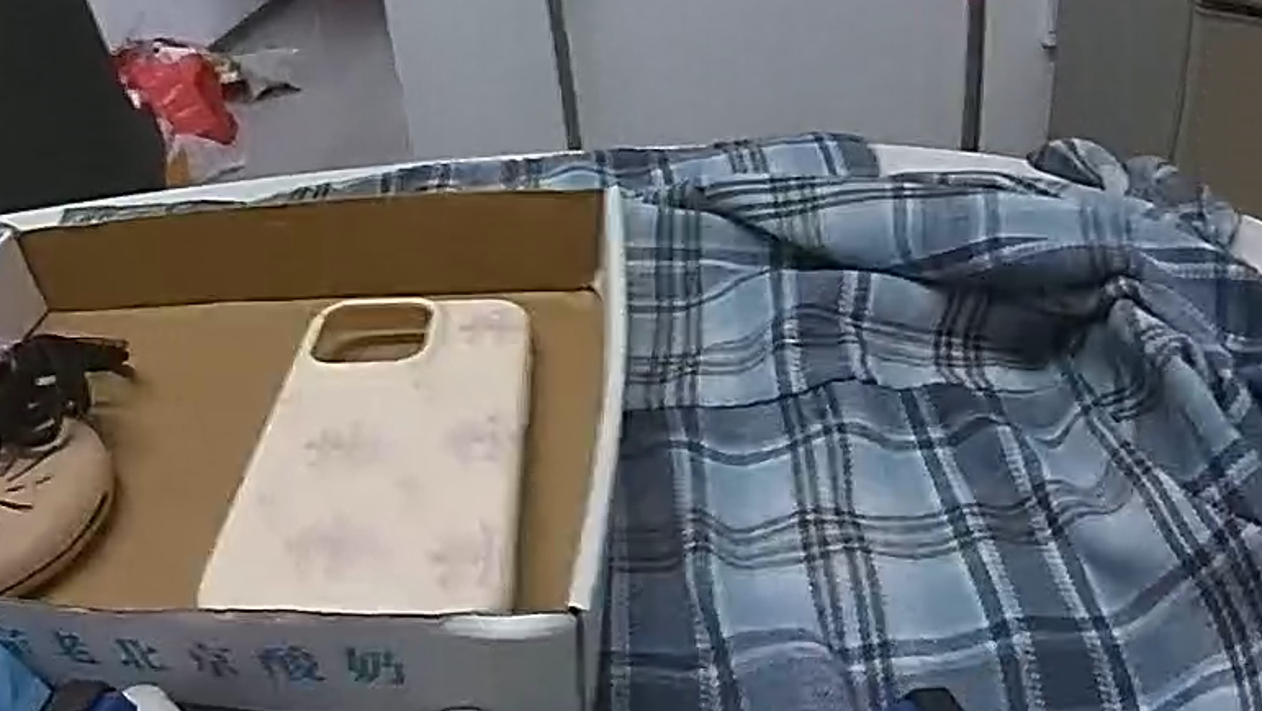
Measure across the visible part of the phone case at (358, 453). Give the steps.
True size ≈ 7.3 cm
Endpoints: (254, 450), (524, 459)
Apparent size = sqrt((524 - 254)^2 + (459 - 450)^2) = 270 px
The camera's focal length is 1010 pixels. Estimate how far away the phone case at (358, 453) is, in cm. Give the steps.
Distance from the camera = focal length * true size / apparent size = 1010 * 7.3 / 270 = 27.3 cm
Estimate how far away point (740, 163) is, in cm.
41.9
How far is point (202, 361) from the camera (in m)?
0.342
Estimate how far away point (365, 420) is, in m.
0.274
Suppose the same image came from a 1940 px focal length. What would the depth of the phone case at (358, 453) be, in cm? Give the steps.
Distance from the camera = focal length * true size / apparent size = 1940 * 7.3 / 270 = 52.5 cm
